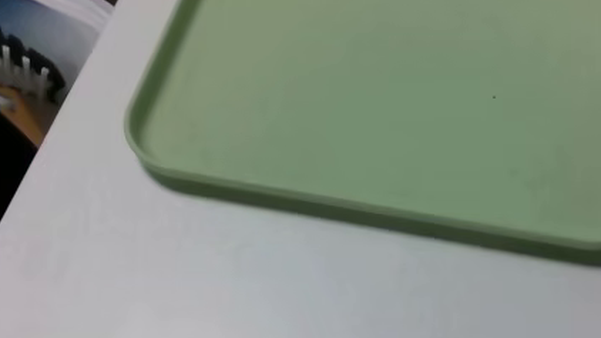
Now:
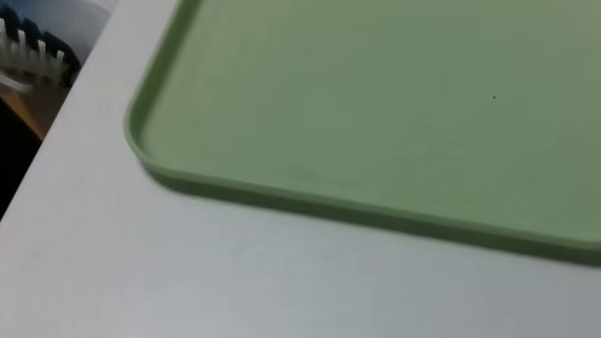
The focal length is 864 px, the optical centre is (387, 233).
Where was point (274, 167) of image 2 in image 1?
[273, 168]
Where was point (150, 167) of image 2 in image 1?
[149, 167]
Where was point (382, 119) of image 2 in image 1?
[381, 122]
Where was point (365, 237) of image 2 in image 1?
[366, 237]
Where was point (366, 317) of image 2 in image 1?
[369, 315]
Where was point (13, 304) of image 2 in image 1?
[9, 303]
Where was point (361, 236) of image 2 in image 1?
[362, 235]
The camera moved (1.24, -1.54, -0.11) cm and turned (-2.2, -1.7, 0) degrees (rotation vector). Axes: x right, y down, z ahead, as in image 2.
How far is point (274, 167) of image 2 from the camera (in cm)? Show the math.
In image 1: (273, 168)
Lens distortion: small
Without the rotation = (273, 168) rotated by (2.2, 1.7, 0) degrees = (299, 135)
Disparity in y = 135 − 167 = -32 px
Pixels from centre = 135 − 233 = -98 px
Depth = (focal length × move down − pixels from centre × move ahead) ÷ disparity = (864 × (-1.54) − (-98) × (-0.11)) ÷ (-32) = (-1330.56 − 10.78) ÷ (-32) = -1341.34 ÷ (-32) = 41.9 cm
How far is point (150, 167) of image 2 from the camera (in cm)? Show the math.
In image 1: (149, 167)
Lens distortion: small
Without the rotation = (149, 167) rotated by (2.2, 1.7, 0) degrees = (176, 134)
Disparity in y = 134 − 167 = -33 px
Pixels from centre = 134 − 233 = -99 px
Depth = (focal length × move down − pixels from centre × move ahead) ÷ disparity = (864 × (-1.54) − (-99) × (-0.11)) ÷ (-33) = (-1330.56 − 10.89) ÷ (-33) = -1341.45 ÷ (-33) = 40.6 cm
